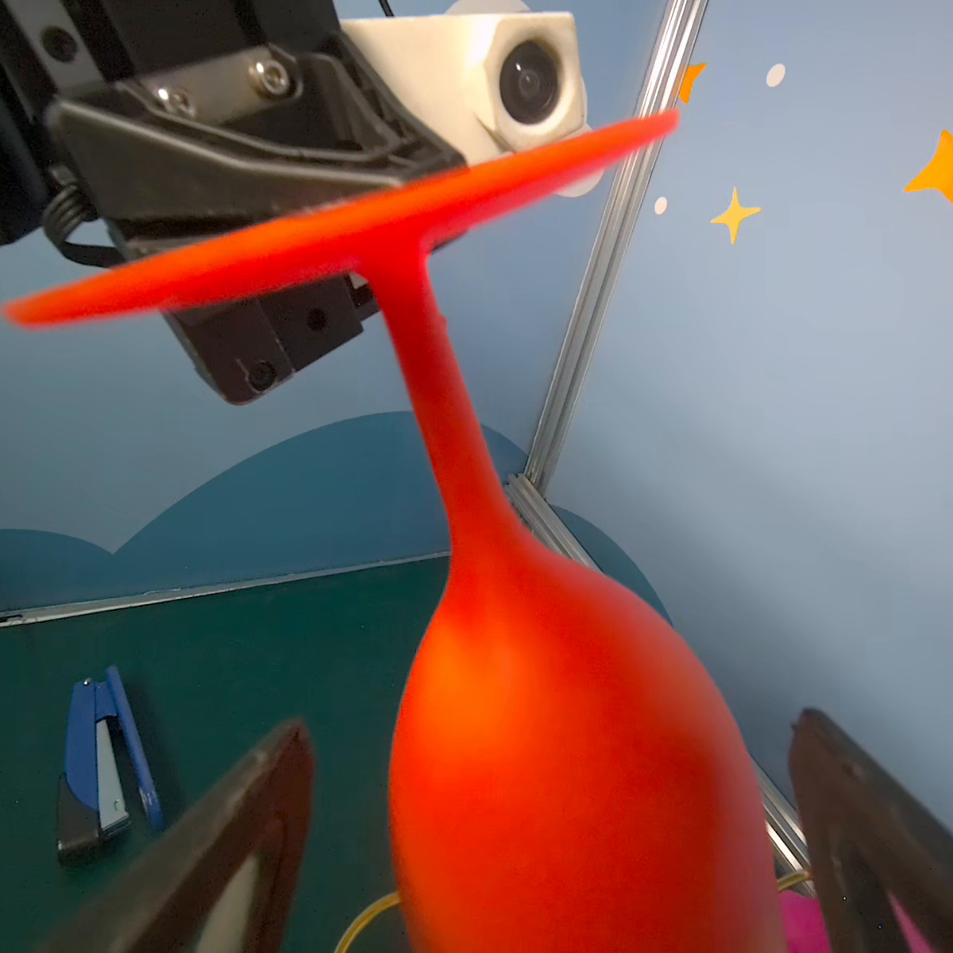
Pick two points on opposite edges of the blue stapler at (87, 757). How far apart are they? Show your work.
Physical span: about 12.5 cm
Endpoints: (70, 699), (111, 837)
Span in the image = sqrt((111 - 70)^2 + (837 - 699)^2) = 144 px
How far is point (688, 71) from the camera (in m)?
0.657
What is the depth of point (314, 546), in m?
0.756
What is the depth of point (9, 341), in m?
0.490
